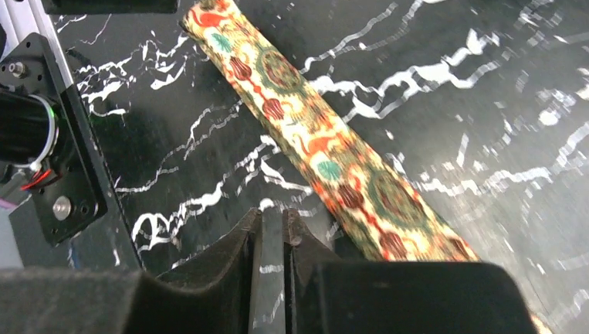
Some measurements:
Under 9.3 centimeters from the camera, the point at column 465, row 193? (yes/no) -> No.
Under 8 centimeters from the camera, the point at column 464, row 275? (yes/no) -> Yes.
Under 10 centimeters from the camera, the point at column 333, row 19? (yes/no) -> No.
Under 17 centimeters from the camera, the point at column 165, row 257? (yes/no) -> No.
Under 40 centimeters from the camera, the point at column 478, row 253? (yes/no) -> Yes.
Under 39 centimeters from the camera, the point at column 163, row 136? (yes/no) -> Yes.
